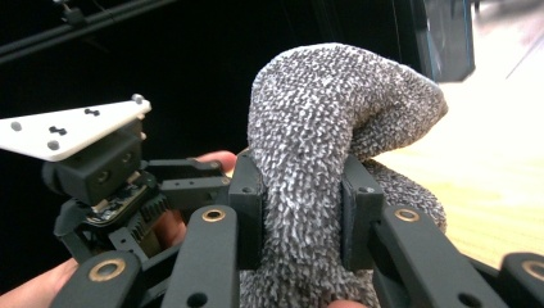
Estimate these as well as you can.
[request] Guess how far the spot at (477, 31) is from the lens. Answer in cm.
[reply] 236.4cm
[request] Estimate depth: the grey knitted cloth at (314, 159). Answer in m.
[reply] 0.083m
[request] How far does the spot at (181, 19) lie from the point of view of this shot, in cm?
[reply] 94.5cm
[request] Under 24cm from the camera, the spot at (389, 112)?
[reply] Yep
